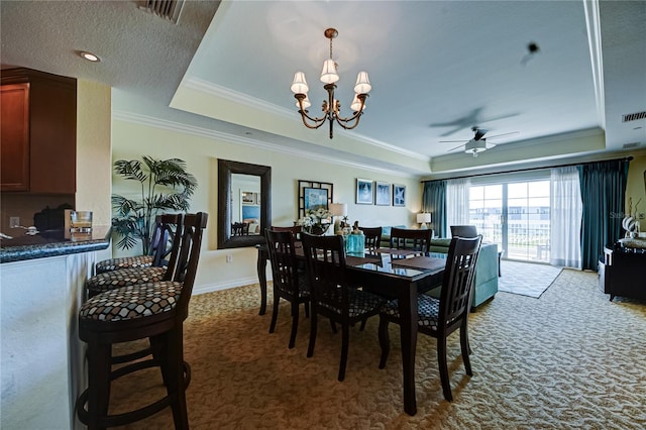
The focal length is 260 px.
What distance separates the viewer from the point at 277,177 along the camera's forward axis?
14.9ft

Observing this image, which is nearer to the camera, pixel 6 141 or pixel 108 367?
pixel 108 367

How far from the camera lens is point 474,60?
264 cm

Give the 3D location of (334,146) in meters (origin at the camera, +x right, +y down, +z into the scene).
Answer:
(0.21, -1.23, 4.69)

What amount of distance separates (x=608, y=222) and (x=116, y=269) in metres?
7.81

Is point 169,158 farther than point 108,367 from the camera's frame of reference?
Yes

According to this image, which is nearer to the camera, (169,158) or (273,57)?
(273,57)

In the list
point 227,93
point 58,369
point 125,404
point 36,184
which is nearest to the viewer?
point 58,369

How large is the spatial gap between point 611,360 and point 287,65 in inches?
150

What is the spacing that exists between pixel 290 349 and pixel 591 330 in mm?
2924

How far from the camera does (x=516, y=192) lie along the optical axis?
644 cm

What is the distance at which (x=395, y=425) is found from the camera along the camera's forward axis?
139 centimetres

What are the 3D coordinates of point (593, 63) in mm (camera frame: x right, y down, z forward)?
(2661, -1497, 2559)

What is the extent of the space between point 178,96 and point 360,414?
3.43 m

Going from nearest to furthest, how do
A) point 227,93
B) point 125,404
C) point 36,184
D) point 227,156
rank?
point 125,404 → point 36,184 → point 227,93 → point 227,156

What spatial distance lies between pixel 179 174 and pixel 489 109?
14.6 ft

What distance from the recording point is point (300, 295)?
2.27 meters

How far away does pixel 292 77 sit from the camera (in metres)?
2.97

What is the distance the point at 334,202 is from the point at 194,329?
357 centimetres

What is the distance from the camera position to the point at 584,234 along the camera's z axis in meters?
5.31

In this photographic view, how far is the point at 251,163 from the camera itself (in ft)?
13.8

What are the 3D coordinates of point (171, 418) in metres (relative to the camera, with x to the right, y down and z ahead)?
(-0.86, 1.15, 1.46)

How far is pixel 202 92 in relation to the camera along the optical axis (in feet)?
10.3
